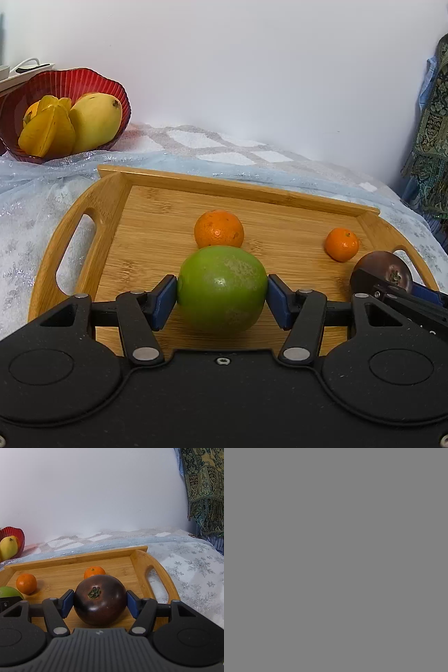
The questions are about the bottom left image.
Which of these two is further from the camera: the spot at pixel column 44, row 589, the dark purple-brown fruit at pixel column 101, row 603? spot at pixel column 44, row 589
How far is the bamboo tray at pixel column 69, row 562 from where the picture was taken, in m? 0.293
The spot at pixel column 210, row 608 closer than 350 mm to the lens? yes
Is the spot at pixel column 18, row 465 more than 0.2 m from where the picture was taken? yes
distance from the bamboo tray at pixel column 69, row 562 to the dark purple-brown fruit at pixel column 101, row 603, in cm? 19.7
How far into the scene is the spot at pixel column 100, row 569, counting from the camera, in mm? 217
